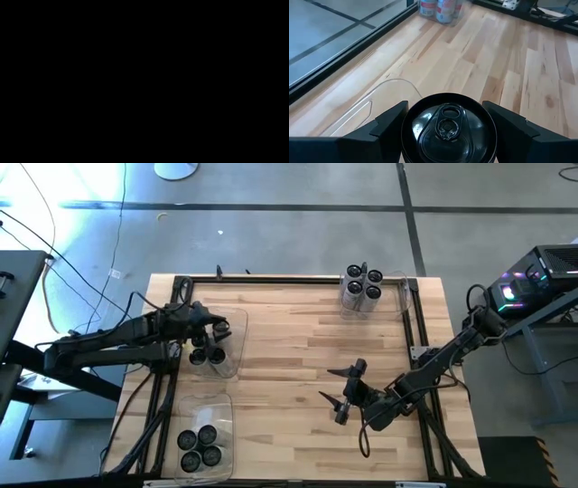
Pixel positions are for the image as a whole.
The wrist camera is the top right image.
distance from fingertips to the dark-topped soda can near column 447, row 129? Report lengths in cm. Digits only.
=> 2.7
